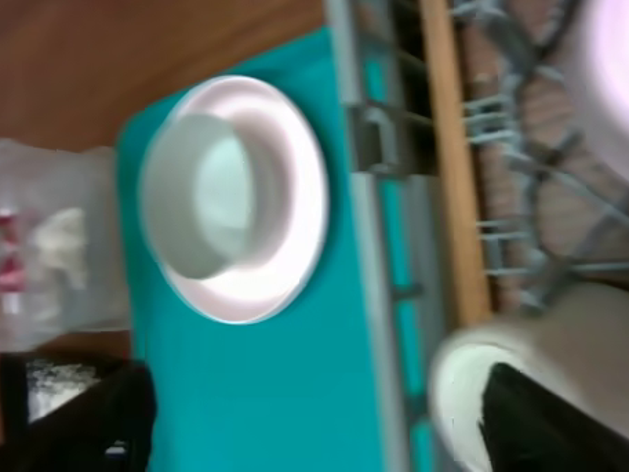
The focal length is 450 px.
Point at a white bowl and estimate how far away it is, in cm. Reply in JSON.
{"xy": [213, 195], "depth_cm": 37.8}
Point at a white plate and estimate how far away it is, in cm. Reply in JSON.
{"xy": [240, 297], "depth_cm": 35.4}
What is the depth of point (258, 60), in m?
0.334
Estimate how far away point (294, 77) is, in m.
0.329
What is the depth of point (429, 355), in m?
0.213
